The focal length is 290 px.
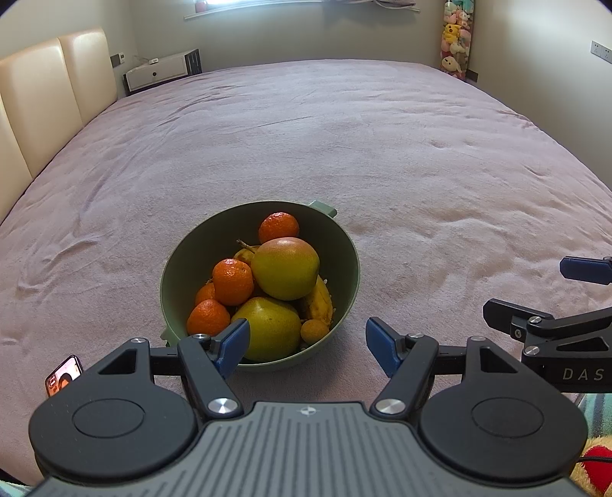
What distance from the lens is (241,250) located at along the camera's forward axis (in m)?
0.34

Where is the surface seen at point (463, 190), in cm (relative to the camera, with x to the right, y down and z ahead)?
(28.0, -11.9, 45.2)

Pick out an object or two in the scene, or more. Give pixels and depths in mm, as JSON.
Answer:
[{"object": "pear", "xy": [269, 332], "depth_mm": 246}, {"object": "apple", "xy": [285, 267], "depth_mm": 264}, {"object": "bowl", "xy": [346, 249], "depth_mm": 287}, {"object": "bed", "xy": [344, 133], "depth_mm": 609}, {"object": "banana", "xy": [317, 301], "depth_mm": 286}]

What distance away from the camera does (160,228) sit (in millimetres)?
418

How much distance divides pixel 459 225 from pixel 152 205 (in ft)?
1.71

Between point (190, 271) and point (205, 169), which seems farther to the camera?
point (205, 169)

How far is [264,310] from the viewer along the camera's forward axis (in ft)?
0.84

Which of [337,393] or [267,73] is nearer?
[337,393]

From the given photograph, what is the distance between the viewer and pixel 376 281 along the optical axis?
0.34m

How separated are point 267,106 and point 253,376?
773 millimetres

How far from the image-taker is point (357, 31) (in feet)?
5.75

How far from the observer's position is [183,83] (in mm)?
1202

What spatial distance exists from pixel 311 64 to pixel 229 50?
3.358ft

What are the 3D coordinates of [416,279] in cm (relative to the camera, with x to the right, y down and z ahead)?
(13.5, 2.9, 33.6)

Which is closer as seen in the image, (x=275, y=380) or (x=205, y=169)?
(x=275, y=380)

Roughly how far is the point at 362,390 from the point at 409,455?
22.7 cm

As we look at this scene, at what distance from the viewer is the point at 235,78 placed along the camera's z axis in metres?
1.11

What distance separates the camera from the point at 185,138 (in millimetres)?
662
